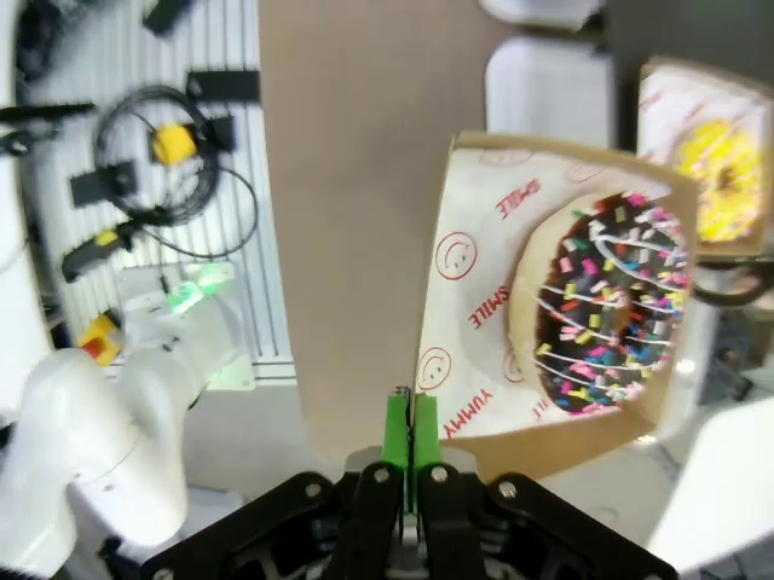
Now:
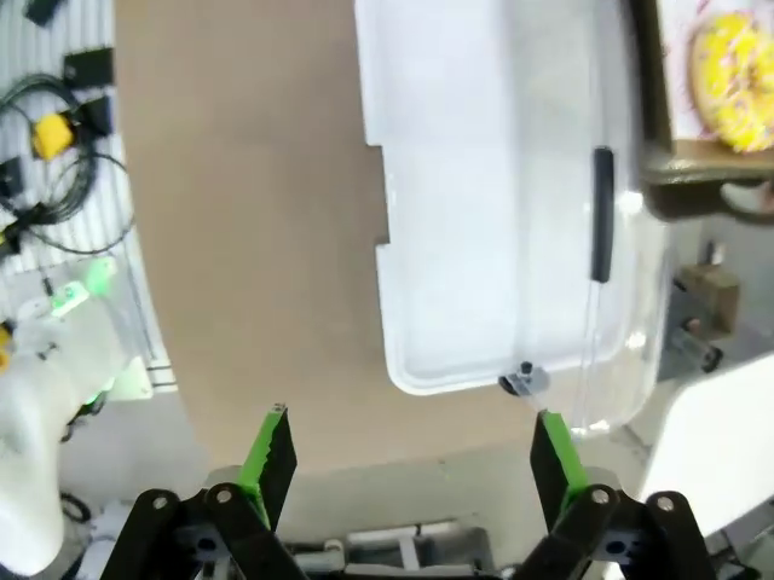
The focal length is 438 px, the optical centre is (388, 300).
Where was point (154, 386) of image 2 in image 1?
[256, 379]
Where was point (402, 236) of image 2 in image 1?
hidden
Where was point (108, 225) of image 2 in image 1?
[226, 233]
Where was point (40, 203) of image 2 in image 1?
[158, 206]
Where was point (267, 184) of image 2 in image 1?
[399, 218]
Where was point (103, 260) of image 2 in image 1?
[220, 265]
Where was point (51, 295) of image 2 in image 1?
[167, 293]
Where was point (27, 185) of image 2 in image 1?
[140, 187]
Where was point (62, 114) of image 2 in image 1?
[185, 126]
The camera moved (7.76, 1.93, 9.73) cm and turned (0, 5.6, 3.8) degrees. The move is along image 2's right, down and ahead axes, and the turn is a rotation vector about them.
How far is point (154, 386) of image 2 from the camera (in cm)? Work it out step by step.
Match in image 1: (256, 379)
Lens distortion: too large to triangulate
Depth by eye ≈ 63.9 cm
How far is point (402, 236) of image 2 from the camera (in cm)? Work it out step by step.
Match in image 1: hidden, so can't triangulate
Depth by eye ≈ 44.7 cm
